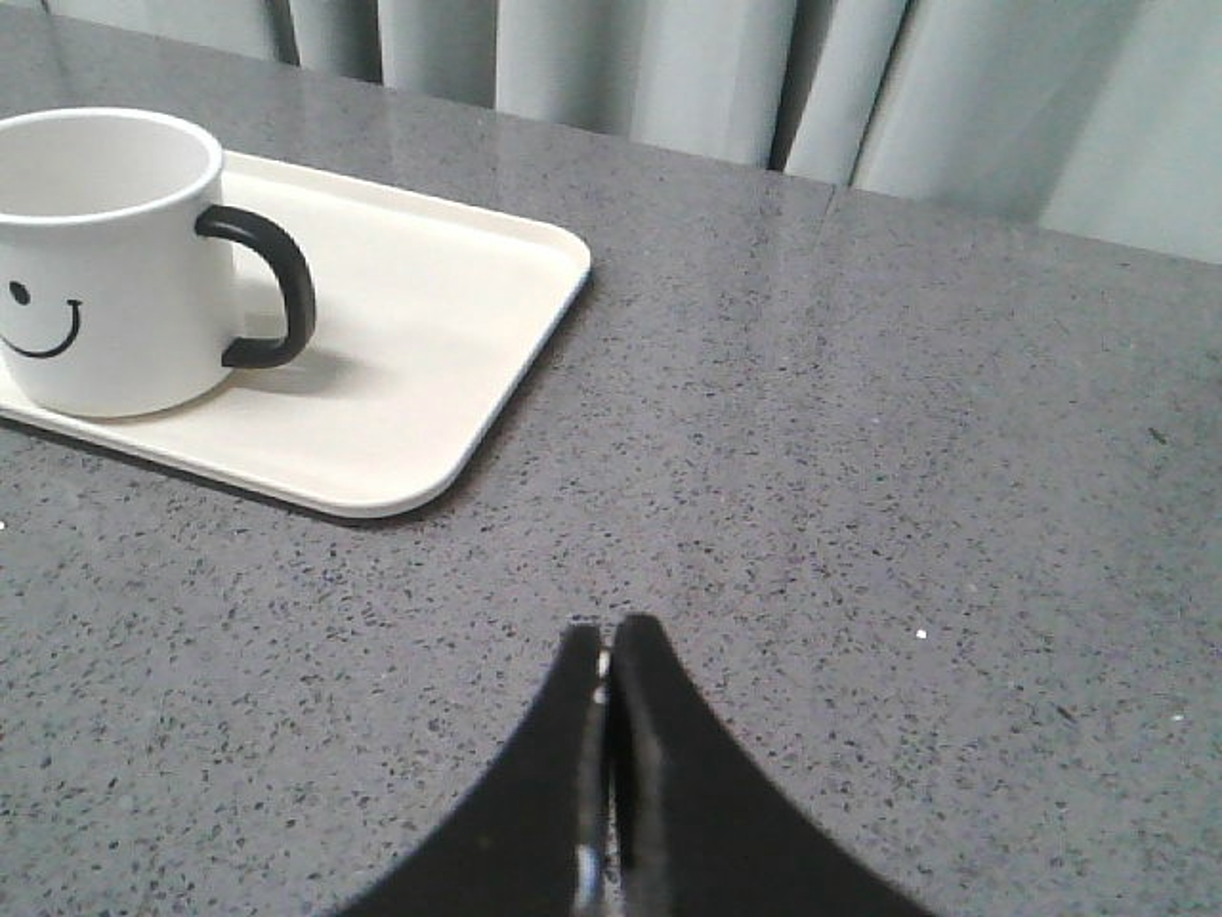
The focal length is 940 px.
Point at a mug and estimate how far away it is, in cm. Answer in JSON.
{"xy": [121, 316], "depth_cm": 32.6}
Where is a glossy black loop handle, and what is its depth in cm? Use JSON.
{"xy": [243, 228], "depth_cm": 33.1}
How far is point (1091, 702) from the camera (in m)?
0.297
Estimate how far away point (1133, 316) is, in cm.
48.5
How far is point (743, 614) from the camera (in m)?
0.312
